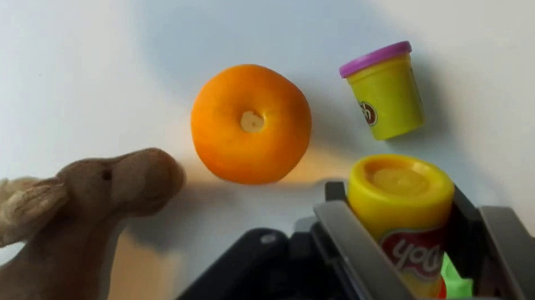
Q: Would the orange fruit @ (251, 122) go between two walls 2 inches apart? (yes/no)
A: no
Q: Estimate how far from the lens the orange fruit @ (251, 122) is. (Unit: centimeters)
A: roughly 25.6 centimeters
